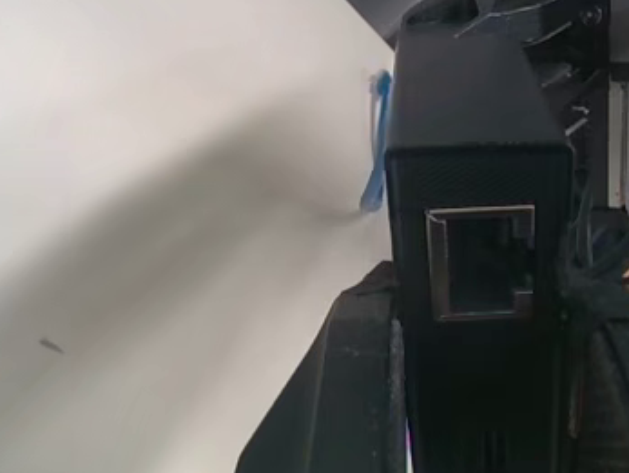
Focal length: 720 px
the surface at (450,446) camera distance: 8.9 cm.
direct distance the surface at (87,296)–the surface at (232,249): 7.8 cm.
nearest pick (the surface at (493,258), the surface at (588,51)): The surface at (493,258).
